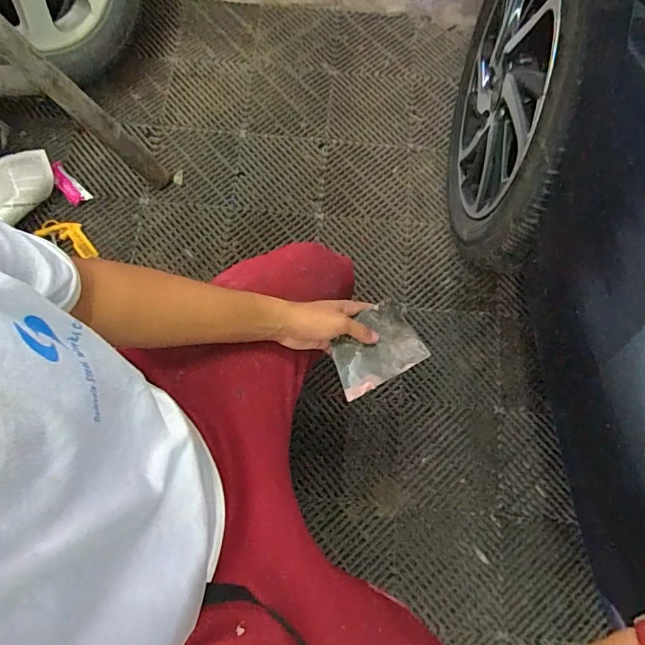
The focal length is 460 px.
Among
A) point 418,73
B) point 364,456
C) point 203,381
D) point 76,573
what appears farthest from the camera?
point 418,73

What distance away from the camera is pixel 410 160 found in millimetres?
1094

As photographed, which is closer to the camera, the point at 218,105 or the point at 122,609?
the point at 122,609

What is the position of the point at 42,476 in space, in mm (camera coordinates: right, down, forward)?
(-168, 93, 276)

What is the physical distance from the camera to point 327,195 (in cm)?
106.5

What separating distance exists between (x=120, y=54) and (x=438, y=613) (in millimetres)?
1398

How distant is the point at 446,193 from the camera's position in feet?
3.50

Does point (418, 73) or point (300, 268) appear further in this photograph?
point (418, 73)

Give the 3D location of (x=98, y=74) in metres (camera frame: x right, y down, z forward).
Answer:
(-0.524, -0.583, 1.077)

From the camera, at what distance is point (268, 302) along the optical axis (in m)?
0.57

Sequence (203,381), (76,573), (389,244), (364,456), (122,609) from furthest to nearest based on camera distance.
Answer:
(389,244)
(364,456)
(203,381)
(122,609)
(76,573)

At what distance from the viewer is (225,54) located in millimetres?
1159

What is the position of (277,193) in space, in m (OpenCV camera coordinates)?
(-0.104, -0.300, 1.064)

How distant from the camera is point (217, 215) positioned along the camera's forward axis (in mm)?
1039

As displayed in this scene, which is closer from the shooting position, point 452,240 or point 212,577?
point 212,577

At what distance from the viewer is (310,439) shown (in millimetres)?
924

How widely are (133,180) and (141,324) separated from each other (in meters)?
0.68

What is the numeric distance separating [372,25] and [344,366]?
40.21 inches

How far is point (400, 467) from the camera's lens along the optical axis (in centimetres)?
90.7

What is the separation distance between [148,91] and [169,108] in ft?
0.22

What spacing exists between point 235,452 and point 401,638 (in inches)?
11.73

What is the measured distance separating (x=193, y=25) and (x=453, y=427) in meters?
1.18

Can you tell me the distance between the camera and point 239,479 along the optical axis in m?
0.58
